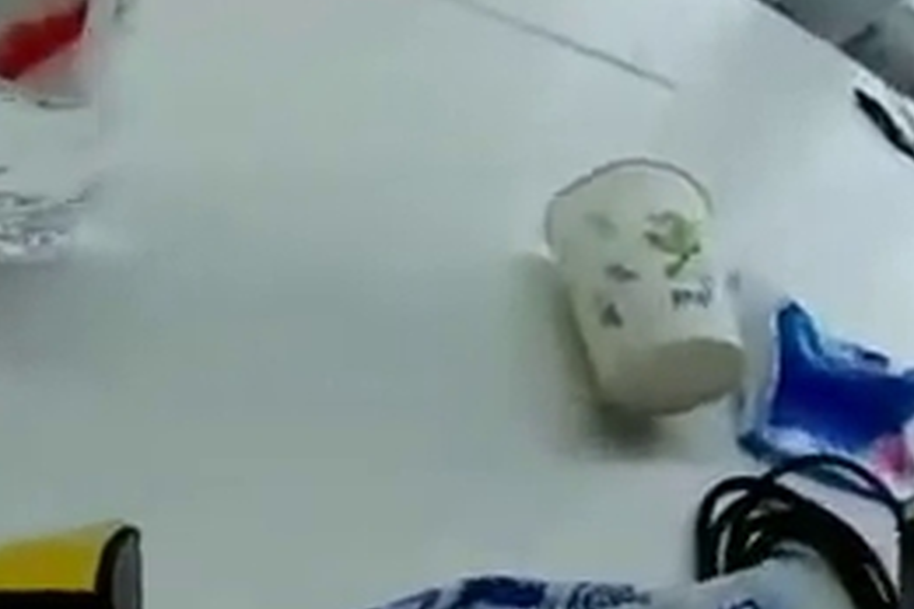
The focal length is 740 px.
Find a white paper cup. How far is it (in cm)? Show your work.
Position in the image: (628, 229)
Endpoints: (609, 164), (692, 406)
Span in pixels = sqrt((692 - 609)^2 + (406 - 164)^2) = 256 px
Physical span ≈ 9.7 cm
Distance = focal length * physical span / span in pixels = 740 * 9.7 / 256 = 28.0 cm
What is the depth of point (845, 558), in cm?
25.4
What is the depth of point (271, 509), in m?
0.176
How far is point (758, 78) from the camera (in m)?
0.793
